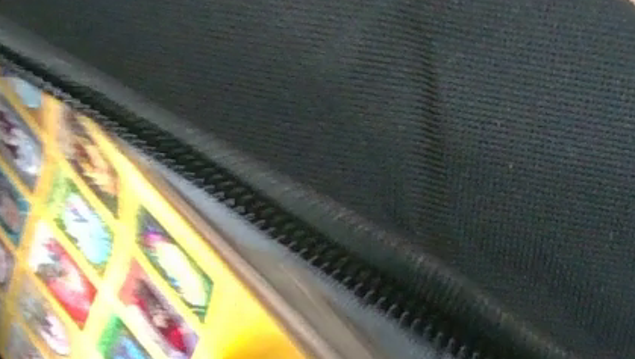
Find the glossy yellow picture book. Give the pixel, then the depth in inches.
94,287, 6 in

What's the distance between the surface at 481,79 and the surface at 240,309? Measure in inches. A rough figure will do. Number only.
3

